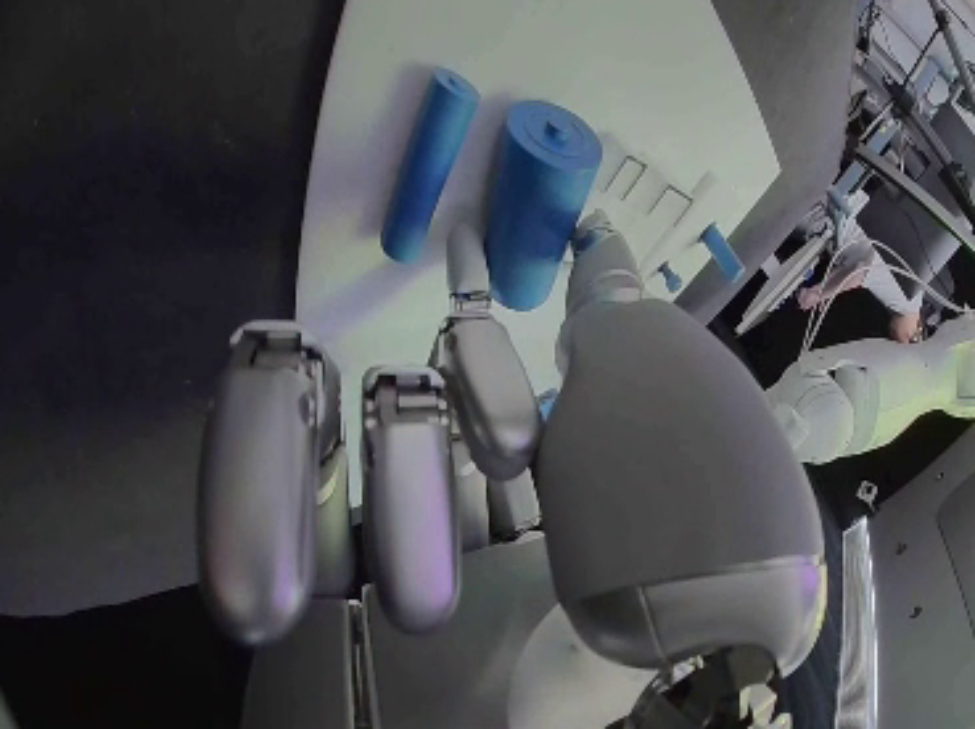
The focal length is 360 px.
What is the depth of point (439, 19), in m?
0.078
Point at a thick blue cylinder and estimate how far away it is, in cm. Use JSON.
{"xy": [540, 199], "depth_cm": 10.2}
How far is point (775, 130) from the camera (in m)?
0.242
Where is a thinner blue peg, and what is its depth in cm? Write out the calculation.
Position in the image: (426, 162)
Edges: (395, 260), (459, 78)
Size in the image = √((459 − 395)² + (260 − 78)²) = 193 px
Physical size ≈ 4.9 cm
Distance from the camera = focal length × physical size / size in the image = 360 × 4.9 / 193 = 9.1 cm
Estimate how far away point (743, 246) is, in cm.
44.5
